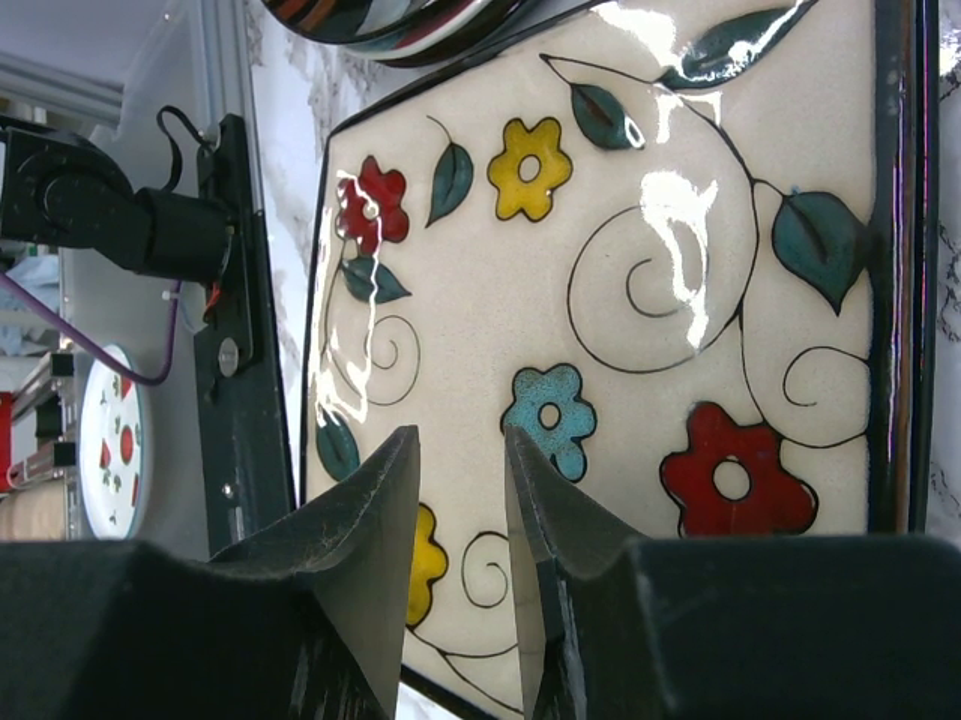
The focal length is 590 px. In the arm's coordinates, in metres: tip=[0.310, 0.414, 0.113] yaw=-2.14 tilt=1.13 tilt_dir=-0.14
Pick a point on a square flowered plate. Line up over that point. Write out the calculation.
Square flowered plate: at (632, 239)
Going straight down, the gripper lands at: (553, 436)
Gap right in the image ≈ 0.029 m
Gap up in the image ≈ 0.054 m
Image right, in the arm's axes = (cos(yaw), sin(yaw)) = (cos(-2.14), sin(-2.14)) = (-0.539, -0.842)
Image up, in the arm's axes = (-sin(yaw), cos(yaw)) = (0.842, -0.539)
Move = gap right * image right + gap up * image up = 0.029 * (-0.539, -0.842) + 0.054 * (0.842, -0.539) = (0.030, -0.054) m
Target = tip + move = (0.310, 0.414) + (0.030, -0.054) = (0.340, 0.360) m
Distance to move = sqrt(0.030^2 + (-0.054)^2) = 0.062 m
Lined up before moving (within 0.02 m)? 0.062 >= 0.02, so no
